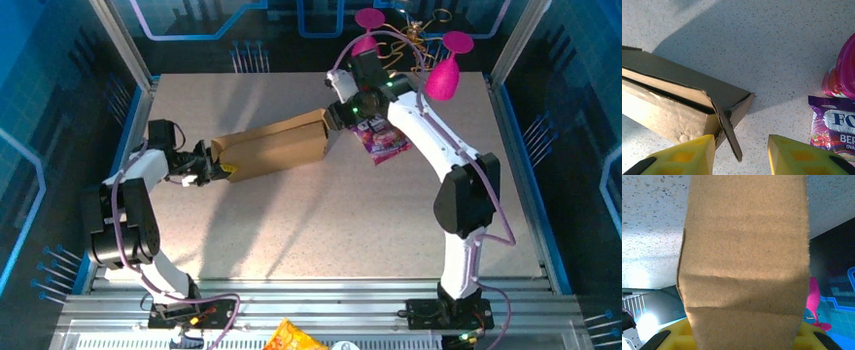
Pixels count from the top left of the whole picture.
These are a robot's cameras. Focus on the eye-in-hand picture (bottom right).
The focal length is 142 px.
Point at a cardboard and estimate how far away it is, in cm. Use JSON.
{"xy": [743, 266], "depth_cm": 5.5}
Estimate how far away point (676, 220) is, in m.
0.160
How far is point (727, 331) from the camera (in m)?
0.052
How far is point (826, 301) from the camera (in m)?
0.585
